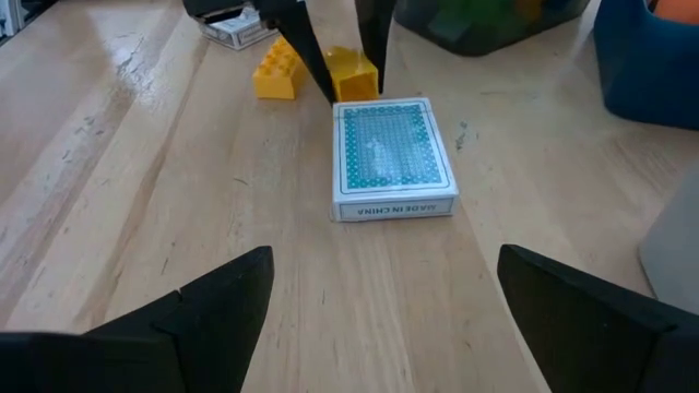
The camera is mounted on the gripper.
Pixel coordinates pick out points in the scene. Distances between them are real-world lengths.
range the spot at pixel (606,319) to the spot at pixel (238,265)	80 mm
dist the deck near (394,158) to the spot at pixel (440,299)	82 mm
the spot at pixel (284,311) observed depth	166 mm
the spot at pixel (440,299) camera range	166 mm
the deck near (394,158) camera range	206 mm
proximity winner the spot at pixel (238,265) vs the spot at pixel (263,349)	the spot at pixel (238,265)
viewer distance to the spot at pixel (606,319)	67 mm
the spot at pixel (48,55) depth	362 mm
